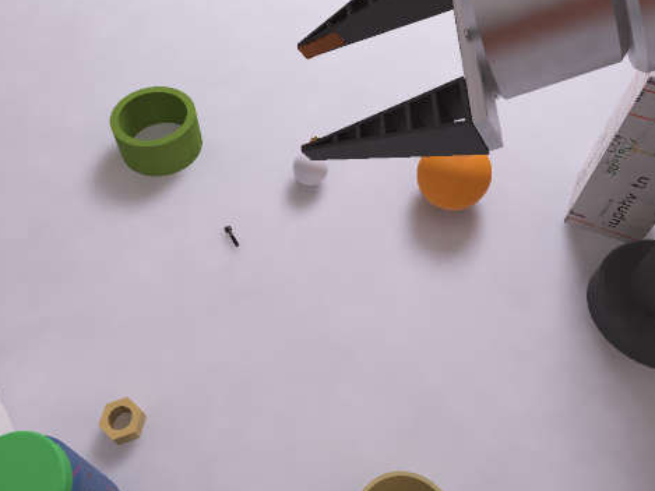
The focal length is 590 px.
Operator: Give me the difference in range between the spot at pixel (x=643, y=105) and the spot at pixel (x=577, y=25), the first being farther. Give it in inches. A rough figure will do. Return JSON.
Robot: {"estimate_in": 11}
Operator: Is the nut near (x=115, y=412) less than 10 inches out from the lens? Return JSON.
Robot: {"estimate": false}
Operator: distance from camera to the spot at pixel (x=305, y=145) (inches)? A rough figure will do. Return JSON.
Robot: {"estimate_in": 10}
Operator: how far away is the spot at pixel (x=296, y=447) from the camera in this shot
Give it in inches. A rough figure will do. Return JSON.
Robot: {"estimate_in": 19}
Operator: Depth of the spot at pixel (x=48, y=361) from the viewer (inches)? A rough figure will do. Return JSON.
Robot: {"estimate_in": 21}
Operator: distance camera the spot at pixel (x=344, y=131)
Give it in inches. A rough figure will do. Return JSON.
Robot: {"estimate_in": 10}
